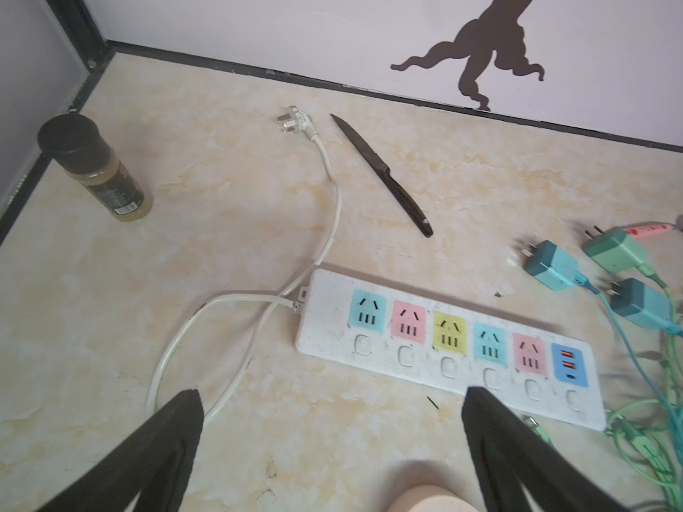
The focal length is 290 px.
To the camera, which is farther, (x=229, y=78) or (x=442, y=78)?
(x=442, y=78)

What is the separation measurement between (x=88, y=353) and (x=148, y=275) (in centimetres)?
7.8

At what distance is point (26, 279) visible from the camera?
26.0 centimetres

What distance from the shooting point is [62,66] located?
37.8cm

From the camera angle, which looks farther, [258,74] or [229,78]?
[258,74]

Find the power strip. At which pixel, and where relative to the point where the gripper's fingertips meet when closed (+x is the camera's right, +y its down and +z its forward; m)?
(439, 350), offset (0.097, 0.037, 0.184)

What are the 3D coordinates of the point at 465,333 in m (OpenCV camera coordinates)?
(0.123, 0.071, 0.293)

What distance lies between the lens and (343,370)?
0.287m

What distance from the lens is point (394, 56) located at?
1.439 ft

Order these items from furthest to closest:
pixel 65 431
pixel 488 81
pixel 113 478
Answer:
pixel 488 81, pixel 65 431, pixel 113 478

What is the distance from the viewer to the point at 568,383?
29.3 centimetres

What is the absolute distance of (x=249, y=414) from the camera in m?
0.257

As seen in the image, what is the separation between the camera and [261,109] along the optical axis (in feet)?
1.294

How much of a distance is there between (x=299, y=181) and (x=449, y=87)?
315 mm

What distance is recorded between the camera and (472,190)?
41.0 centimetres

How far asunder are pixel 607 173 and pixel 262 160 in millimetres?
547

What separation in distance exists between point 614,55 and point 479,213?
339mm

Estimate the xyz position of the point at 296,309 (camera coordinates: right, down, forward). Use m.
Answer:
(-0.046, 0.049, 0.288)
